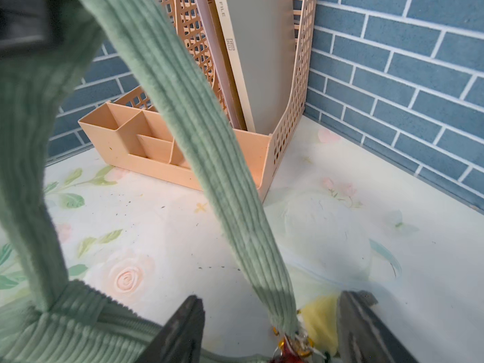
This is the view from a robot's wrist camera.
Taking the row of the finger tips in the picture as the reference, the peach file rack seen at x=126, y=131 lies above it.
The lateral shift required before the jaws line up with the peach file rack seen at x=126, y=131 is 23.8 cm left.
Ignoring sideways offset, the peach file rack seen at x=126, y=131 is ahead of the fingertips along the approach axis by 30.8 cm.
